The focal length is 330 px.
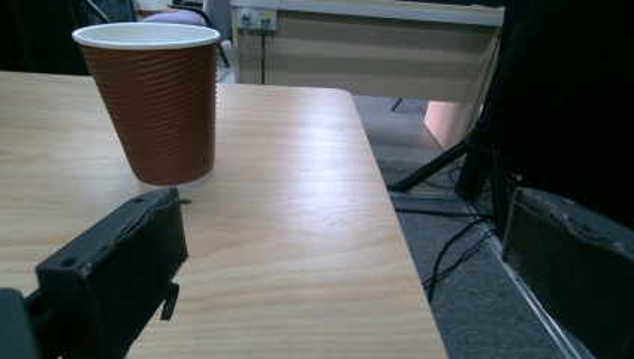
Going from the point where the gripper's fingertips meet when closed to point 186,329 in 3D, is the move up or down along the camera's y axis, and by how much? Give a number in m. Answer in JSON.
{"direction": "down", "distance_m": 0.066}

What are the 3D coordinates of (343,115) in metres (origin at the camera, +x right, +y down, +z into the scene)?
(0.034, -0.080, 0.413)

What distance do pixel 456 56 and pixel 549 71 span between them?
0.464 metres

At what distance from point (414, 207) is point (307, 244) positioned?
1.218 metres

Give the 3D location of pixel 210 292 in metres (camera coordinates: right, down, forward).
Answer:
(-0.057, 0.061, 0.175)

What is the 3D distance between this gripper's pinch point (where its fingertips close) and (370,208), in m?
0.141

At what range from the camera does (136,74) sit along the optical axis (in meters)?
0.191

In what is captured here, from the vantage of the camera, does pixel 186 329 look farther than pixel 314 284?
No

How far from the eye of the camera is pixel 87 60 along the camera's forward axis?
19.7cm

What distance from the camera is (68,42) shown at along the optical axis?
1281mm

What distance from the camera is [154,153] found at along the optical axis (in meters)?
0.226

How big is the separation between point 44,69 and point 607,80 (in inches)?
76.81

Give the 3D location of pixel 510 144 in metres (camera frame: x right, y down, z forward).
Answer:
(0.756, -0.135, 1.256)

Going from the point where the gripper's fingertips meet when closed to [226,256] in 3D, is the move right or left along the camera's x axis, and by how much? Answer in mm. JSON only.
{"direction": "left", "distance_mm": 63}

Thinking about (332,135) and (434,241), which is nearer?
(332,135)

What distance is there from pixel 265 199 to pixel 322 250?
6.7 cm

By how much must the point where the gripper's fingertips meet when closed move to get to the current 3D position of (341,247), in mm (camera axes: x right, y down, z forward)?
(8, 38, 98)

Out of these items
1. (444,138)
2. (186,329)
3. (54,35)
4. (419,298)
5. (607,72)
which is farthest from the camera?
(444,138)

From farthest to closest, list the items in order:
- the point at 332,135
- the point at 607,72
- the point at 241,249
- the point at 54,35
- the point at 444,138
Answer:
1. the point at 444,138
2. the point at 54,35
3. the point at 607,72
4. the point at 332,135
5. the point at 241,249

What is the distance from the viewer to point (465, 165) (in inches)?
53.82

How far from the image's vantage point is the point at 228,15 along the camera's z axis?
3128 millimetres

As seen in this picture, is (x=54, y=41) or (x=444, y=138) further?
(x=444, y=138)

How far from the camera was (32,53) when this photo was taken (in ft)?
3.975

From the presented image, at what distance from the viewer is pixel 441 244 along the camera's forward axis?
1176 millimetres

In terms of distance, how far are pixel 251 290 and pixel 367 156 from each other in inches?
7.37

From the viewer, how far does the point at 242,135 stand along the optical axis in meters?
0.346

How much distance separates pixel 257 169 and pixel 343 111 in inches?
7.21
